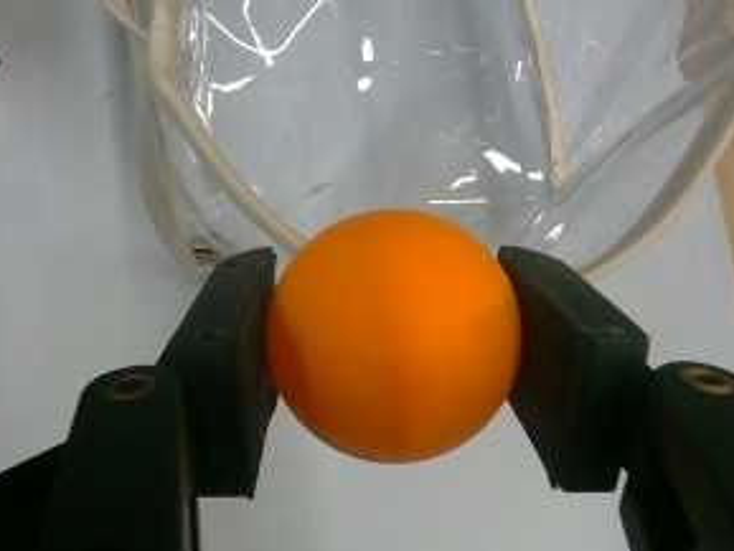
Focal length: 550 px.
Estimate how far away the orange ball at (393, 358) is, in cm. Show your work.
Actual span ≈ 4.2 cm
Endpoints: (393, 212), (393, 460)
Apparent span = 460 - 212 = 248 px
Depth = focal length · actual span / apparent span = 550 · 4.2 / 248 = 9.3 cm
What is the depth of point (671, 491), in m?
0.07
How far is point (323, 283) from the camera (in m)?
0.09
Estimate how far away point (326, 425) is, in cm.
9.0
